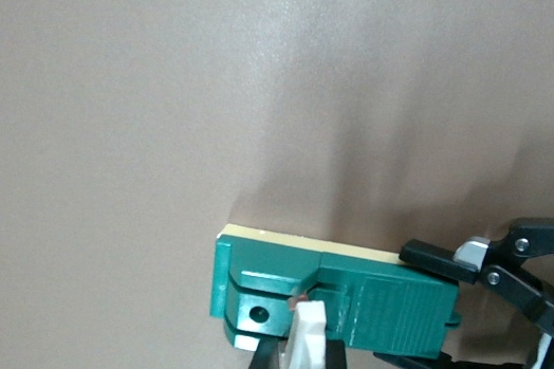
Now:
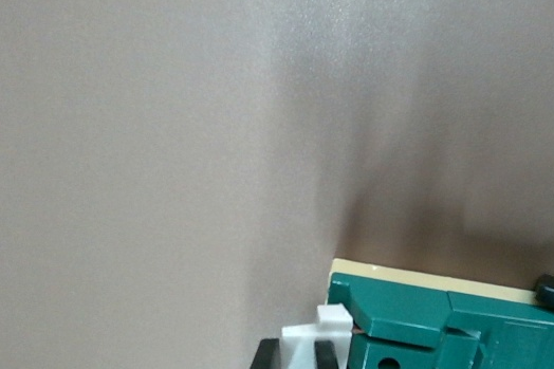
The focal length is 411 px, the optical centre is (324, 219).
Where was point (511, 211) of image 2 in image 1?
[381, 182]
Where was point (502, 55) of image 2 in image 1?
[366, 42]
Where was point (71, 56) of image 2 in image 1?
out of view
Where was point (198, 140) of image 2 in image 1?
[98, 112]
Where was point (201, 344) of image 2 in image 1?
[108, 308]
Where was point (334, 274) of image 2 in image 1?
[222, 236]
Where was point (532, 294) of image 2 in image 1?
[398, 255]
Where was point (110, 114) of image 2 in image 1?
[12, 86]
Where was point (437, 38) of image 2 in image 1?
[309, 25]
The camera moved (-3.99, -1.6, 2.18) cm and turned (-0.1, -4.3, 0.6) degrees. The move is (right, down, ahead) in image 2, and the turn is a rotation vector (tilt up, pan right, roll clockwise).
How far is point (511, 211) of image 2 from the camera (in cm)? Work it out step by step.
Same point in image 1: (381, 182)
Lens distortion: small
Without the rotation = (381, 182) rotated by (0.1, 4.3, -0.6) degrees = (412, 180)
Shift in x = 412 - 511 = -99 px
Pixels from centre = 412 - 324 = 88 px
Depth = (focal length * move right - pixels from centre * move ahead) / shift = (411 * (-3.99) - 88 * 2.18) / (-99) = (-1639.89 - 191.84) / (-99) = -1831.73 / (-99) = 18.5 cm
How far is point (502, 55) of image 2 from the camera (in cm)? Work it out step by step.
Same point in image 1: (366, 42)
Lens distortion: small
Without the rotation = (366, 42) rotated by (0.1, 4.3, -0.6) degrees = (396, 39)
Shift in x = 396 - 502 = -106 px
Pixels from centre = 396 - 324 = 72 px
Depth = (focal length * move right - pixels from centre * move ahead) / shift = (411 * (-3.99) - 72 * 2.18) / (-106) = (-1639.89 - 156.96) / (-106) = -1796.85 / (-106) = 17.0 cm
